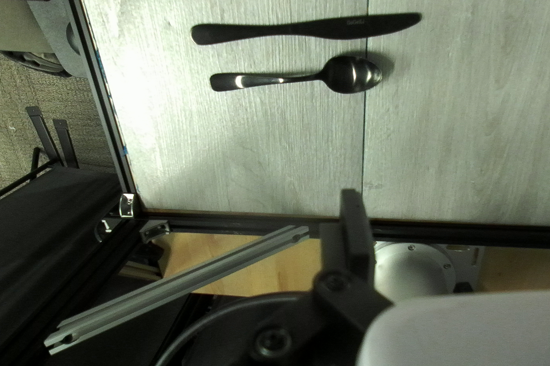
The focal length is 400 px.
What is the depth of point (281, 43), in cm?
43.5
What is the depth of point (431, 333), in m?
0.076
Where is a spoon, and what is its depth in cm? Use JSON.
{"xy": [350, 73], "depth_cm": 42.3}
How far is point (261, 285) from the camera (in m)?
0.627
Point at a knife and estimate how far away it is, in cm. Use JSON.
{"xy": [354, 27], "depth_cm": 41.4}
